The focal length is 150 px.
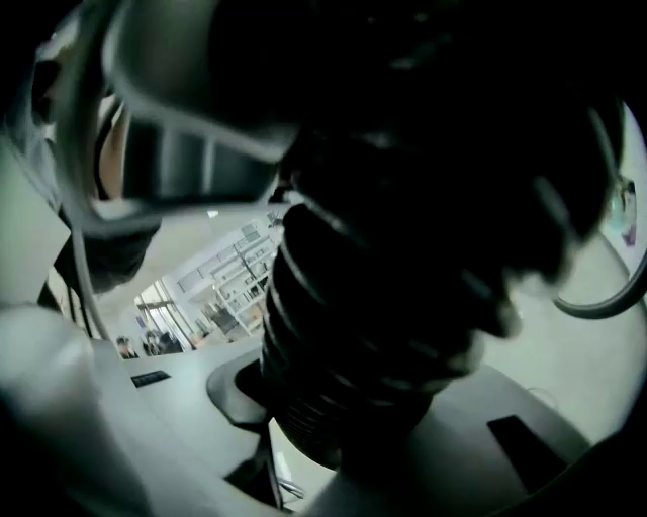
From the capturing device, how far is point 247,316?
3.584 meters

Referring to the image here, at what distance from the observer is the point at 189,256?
3602 millimetres

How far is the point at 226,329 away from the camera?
3.203 m

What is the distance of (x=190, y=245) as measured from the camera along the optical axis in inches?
133.07

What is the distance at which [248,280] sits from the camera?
371.3 centimetres
